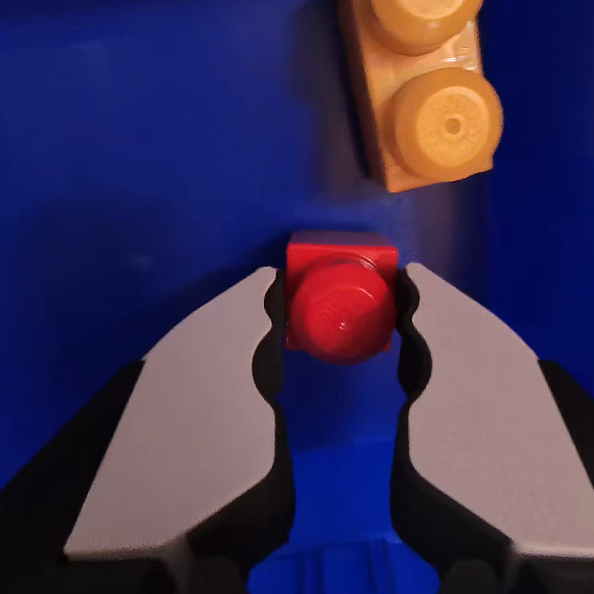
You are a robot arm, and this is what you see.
Q: From the camera's point of view, is the red one-stud block near x=339, y=306 or the blue bin near x=9, y=163 farther away?
A: The blue bin.
Q: Compute the depth of the orange two-stud block near x=425, y=49 in camera coordinates.
A: 12.0 cm.
Q: Of the spot at pixel x=308, y=382 and the spot at pixel x=207, y=444, which has the smaller depth?
A: The spot at pixel x=207, y=444.
Q: Estimate depth: the spot at pixel x=22, y=304.
A: 19.5 cm.
Q: Determine whether the spot at pixel x=497, y=544 is positioned at a distance of less than 10 cm from the camera. Answer yes or no.
A: Yes.
Q: How far back from the lens is the spot at pixel x=178, y=202?
A: 18.2 cm.
Q: Give me the range from the camera to the spot at pixel x=256, y=206.
A: 18.3 cm.
Q: Tell me if the spot at pixel x=69, y=363 is nearer to the camera than 15 cm. Answer yes or no.
A: No.
